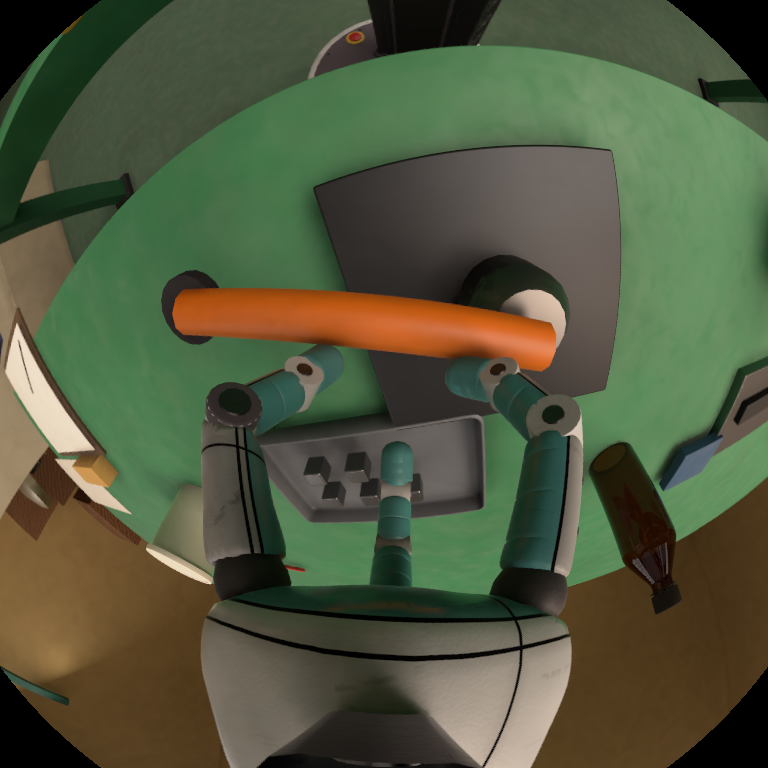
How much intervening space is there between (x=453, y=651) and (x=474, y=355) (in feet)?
0.311

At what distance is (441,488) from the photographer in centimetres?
30.1

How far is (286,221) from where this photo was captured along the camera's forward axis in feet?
0.516

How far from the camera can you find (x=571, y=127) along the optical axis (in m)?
0.101

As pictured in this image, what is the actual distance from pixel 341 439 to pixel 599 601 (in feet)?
21.092

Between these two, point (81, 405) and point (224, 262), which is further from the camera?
point (81, 405)

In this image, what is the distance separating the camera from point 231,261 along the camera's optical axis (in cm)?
17.3

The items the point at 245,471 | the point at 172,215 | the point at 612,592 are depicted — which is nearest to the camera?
the point at 245,471

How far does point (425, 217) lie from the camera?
0.133 meters

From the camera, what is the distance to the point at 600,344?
0.164 m

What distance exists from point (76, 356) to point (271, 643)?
1.549 feet

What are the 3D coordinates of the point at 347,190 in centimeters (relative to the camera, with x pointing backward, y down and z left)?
(-12.6, -10.1, 1.9)

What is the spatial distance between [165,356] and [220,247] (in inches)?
5.28

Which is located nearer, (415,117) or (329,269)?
(415,117)

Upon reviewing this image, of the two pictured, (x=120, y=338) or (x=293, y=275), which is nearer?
(x=293, y=275)

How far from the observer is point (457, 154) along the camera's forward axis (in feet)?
0.363

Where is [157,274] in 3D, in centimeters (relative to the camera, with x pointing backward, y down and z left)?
(-17.7, -9.2, 19.0)

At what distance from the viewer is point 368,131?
122mm

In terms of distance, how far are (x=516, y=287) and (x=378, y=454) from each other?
0.204m

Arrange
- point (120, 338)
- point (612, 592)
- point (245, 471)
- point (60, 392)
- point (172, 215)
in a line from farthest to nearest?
point (612, 592), point (60, 392), point (120, 338), point (172, 215), point (245, 471)

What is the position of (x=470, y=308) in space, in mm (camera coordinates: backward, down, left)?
(-102, -28, -32)

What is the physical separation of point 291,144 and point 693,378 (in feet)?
1.454

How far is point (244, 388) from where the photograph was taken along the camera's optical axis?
0.070m
